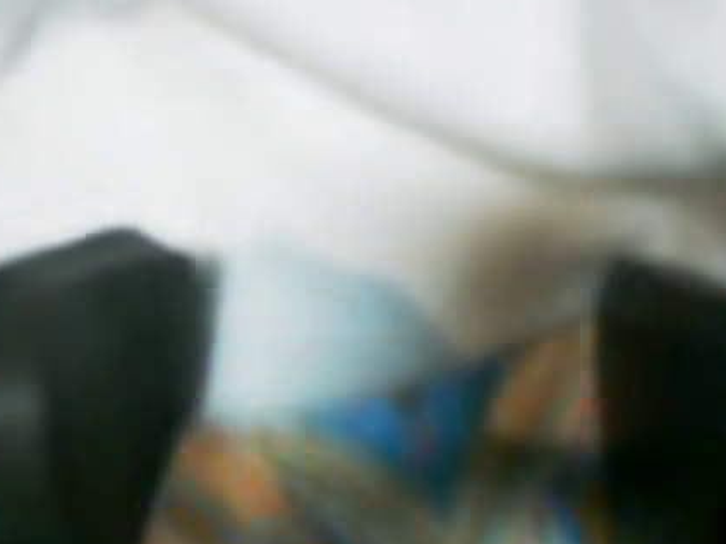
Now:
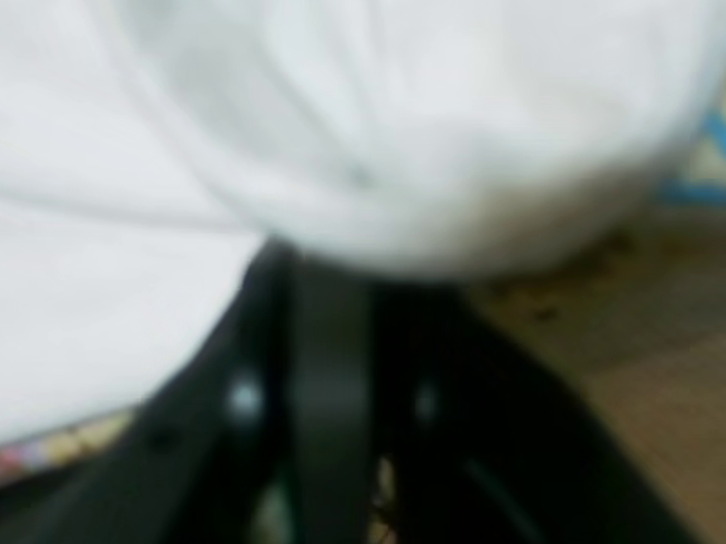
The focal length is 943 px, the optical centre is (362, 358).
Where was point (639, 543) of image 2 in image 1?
on the gripper
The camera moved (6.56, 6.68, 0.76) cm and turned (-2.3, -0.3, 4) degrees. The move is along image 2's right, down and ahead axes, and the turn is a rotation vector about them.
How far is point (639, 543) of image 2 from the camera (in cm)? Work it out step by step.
In image 1: it moves with the camera, so can't triangulate
Depth by eye ≈ 7.2 cm
